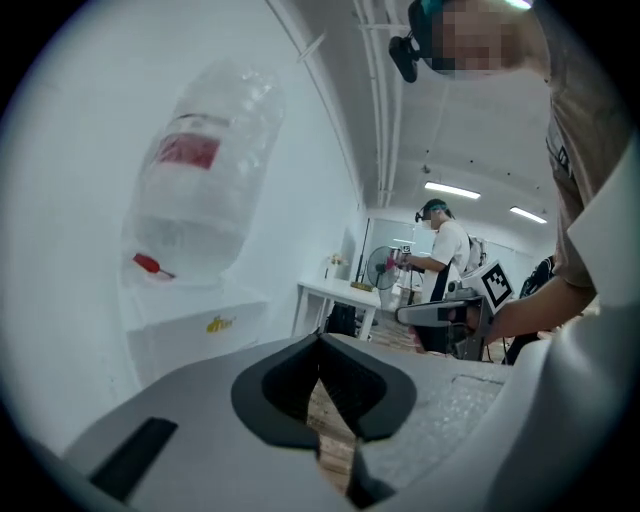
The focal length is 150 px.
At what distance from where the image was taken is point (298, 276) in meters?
1.109

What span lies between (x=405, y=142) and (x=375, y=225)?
7.177ft

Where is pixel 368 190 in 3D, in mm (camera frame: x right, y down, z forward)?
(1232, -1660, 3498)

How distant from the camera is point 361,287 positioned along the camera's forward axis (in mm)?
1383

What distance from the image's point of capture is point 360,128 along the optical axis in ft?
6.374

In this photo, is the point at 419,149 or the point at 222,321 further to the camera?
the point at 419,149

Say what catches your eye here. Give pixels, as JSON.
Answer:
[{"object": "fan", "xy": [379, 264]}]

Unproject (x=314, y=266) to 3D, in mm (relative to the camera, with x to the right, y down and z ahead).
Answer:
(-43, 90, 1358)

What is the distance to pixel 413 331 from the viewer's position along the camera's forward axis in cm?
20.7

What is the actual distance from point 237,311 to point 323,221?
1.197 meters

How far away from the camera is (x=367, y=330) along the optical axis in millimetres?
961

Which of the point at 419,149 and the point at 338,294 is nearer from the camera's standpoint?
the point at 338,294

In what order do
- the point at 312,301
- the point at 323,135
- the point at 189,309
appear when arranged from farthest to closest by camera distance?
the point at 312,301
the point at 323,135
the point at 189,309

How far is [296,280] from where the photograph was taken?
1082 millimetres

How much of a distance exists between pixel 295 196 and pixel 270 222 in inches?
10.61

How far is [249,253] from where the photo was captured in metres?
0.631

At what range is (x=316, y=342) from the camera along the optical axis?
0.096 meters

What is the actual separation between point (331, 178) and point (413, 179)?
123.67 inches
